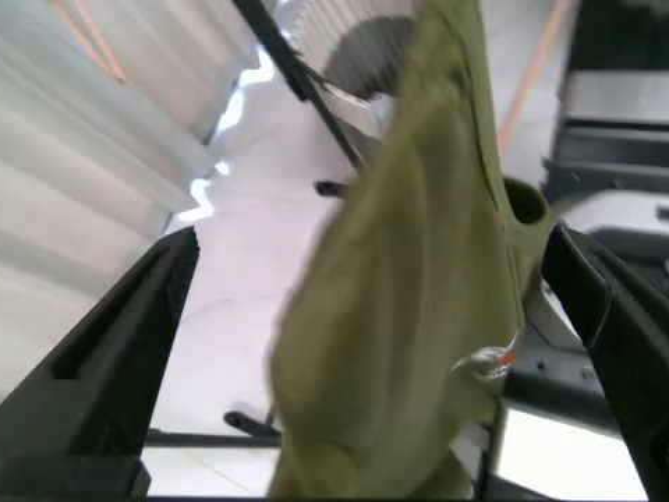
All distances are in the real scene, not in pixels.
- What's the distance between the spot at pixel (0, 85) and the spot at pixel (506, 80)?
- I get 132.3 cm.
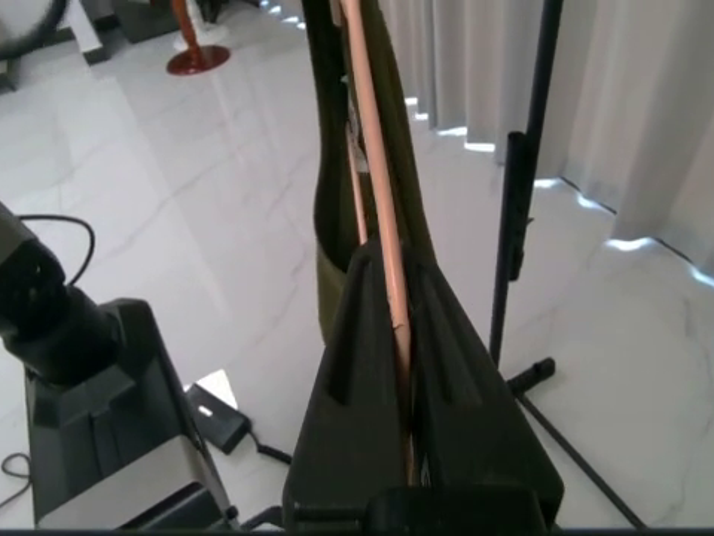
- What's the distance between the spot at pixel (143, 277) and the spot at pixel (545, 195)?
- I get 143.7 cm.
